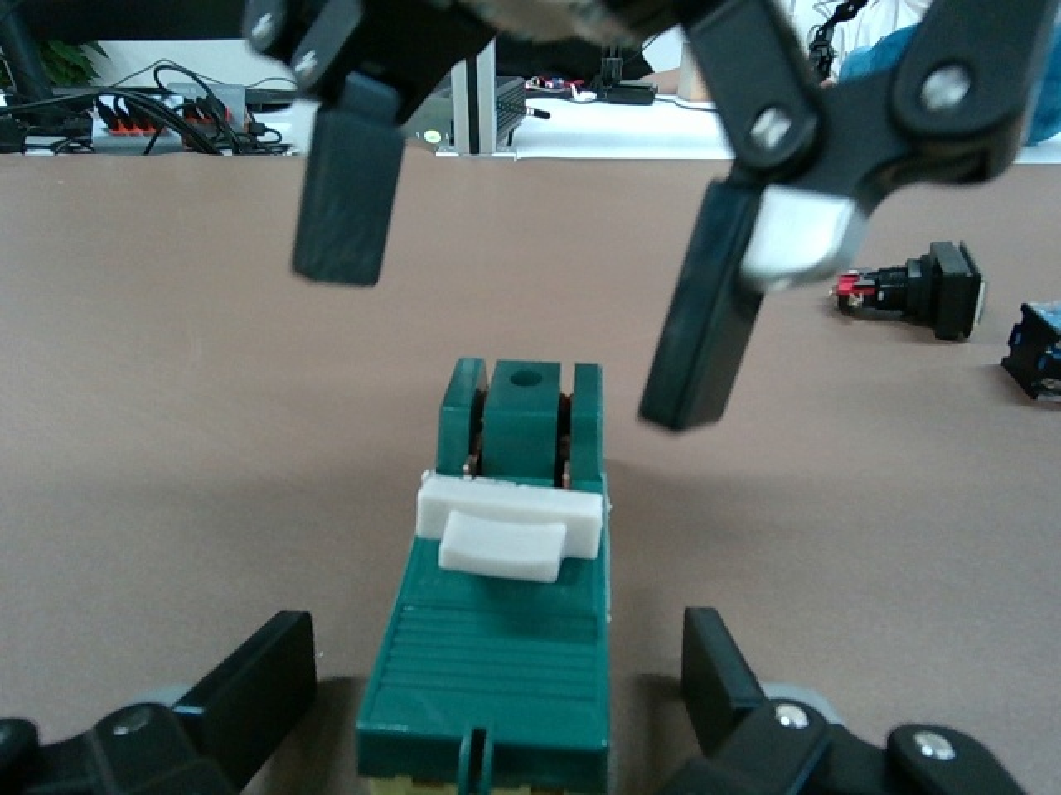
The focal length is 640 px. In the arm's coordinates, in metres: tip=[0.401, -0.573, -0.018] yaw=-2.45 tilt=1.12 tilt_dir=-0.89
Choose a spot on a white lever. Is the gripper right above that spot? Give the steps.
White lever: pixel (504, 530)
Going straight down, the gripper lands at: (495, 647)
Offset right in the picture ≈ 0.004 m
Offset up in the picture ≈ -0.014 m (as if seen from straight overhead; perspective puts the point's pixel above the landing spot)
Picture right, in the arm's axes = (cos(yaw), sin(yaw)) = (cos(-2.45), sin(-2.45)) = (-0.770, -0.638)
Picture up, in the arm's axes = (-sin(yaw), cos(yaw)) = (0.638, -0.770)
Move = offset right × picture right + offset up × picture up = 0.004 × (-0.770, -0.638) + (-0.014) × (0.638, -0.770) = (-0.012, 0.008) m
Goal = tip + move = (0.401, -0.573) + (-0.012, 0.008) = (0.389, -0.565) m
Length of the move = √((-0.012)² + 0.008²) = 0.014 m
Lined up (within 0.02 m)? 0.014 < 0.02, so yes
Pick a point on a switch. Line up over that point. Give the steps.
Switch: pixel (498, 638)
Going straight down, the gripper lands at: (495, 647)
Offset right in the picture ≈ 0.003 m
Offset up in the picture ≈ -0.028 m
Picture right, in the arm's axes = (cos(yaw), sin(yaw)) = (cos(-2.45), sin(-2.45)) = (-0.770, -0.638)
Picture up, in the arm's axes = (-sin(yaw), cos(yaw)) = (0.638, -0.770)
Move = offset right × picture right + offset up × picture up = 0.003 × (-0.770, -0.638) + (-0.028) × (0.638, -0.770) = (-0.020, 0.020) m
Goal = tip + move = (0.401, -0.573) + (-0.020, 0.020) = (0.381, -0.553) m
Length of the move = √((-0.020)² + 0.020²) = 0.028 m
Lined up before the move (within 0.02 m)? 0.028 ≥ 0.02, so no
